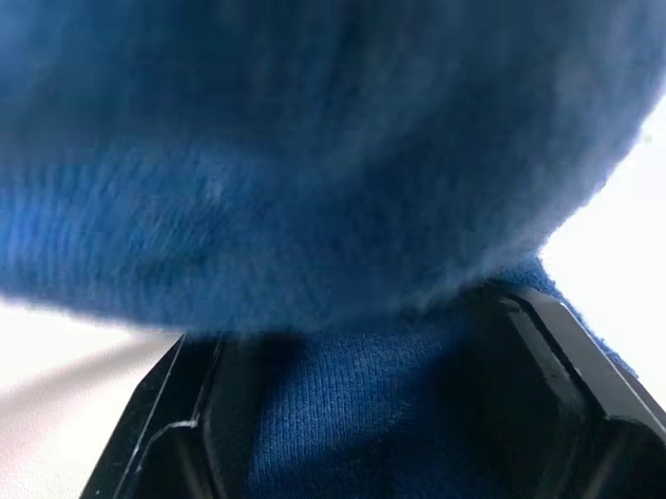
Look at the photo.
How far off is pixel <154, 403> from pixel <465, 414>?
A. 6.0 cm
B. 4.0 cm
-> A.
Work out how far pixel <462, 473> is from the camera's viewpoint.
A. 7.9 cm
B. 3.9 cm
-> A.
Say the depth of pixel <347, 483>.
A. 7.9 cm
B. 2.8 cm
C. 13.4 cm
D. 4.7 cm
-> A.
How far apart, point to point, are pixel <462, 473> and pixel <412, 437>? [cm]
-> 1.1 cm
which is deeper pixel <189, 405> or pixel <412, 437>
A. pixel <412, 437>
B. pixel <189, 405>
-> A.
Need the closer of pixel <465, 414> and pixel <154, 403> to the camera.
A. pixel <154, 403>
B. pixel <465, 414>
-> A.
